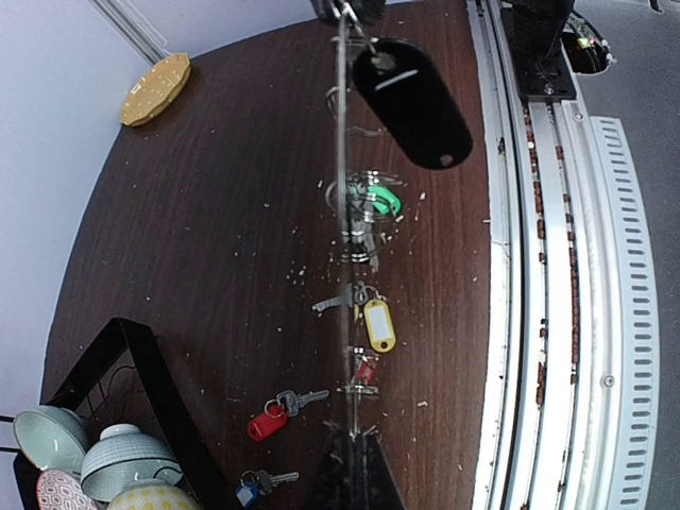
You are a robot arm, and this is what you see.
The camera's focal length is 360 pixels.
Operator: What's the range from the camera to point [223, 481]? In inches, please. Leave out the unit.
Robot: 11.5
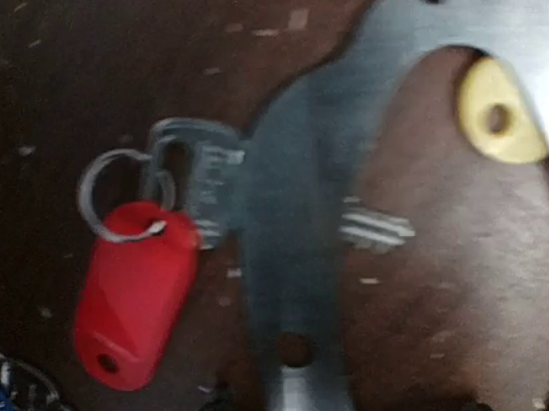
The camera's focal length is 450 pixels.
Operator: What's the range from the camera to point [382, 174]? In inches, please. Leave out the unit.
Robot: 3.2
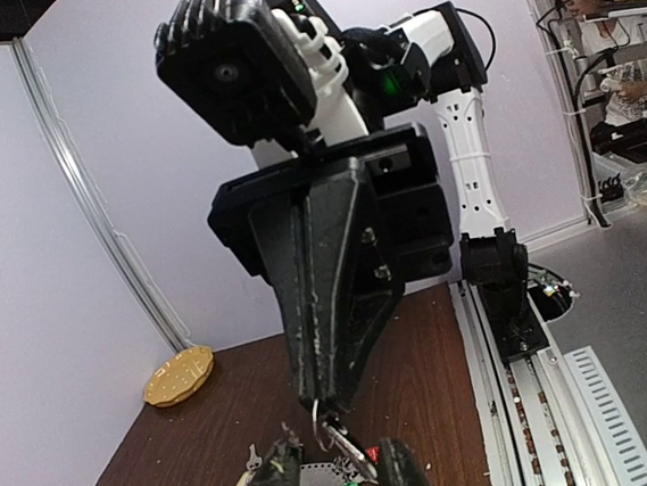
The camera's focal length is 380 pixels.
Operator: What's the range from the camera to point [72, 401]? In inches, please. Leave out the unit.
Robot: 23.8
